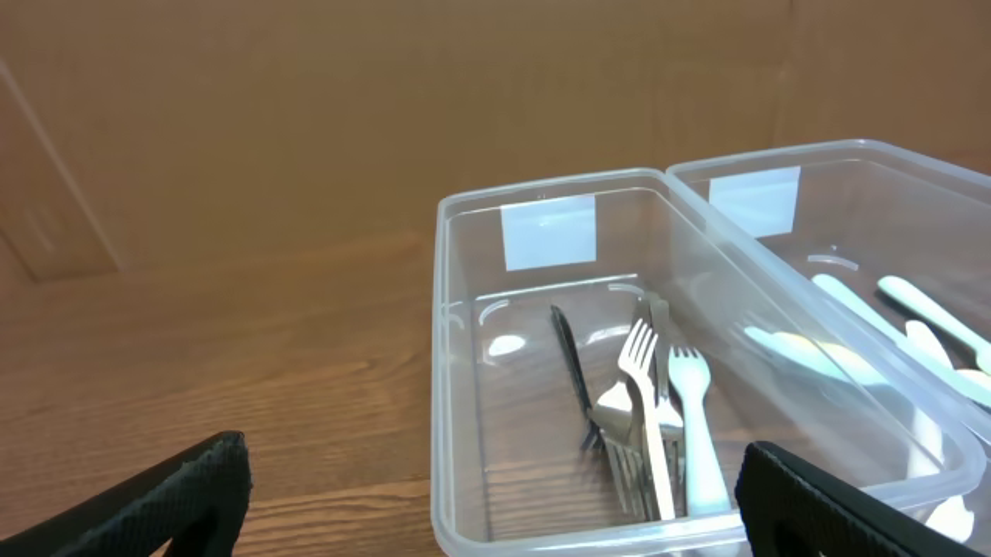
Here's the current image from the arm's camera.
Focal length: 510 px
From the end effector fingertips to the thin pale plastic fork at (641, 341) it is 28.6 cm.
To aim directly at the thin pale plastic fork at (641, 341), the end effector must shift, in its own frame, down.
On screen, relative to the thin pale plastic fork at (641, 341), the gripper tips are lower.
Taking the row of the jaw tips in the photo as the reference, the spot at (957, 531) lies below it.
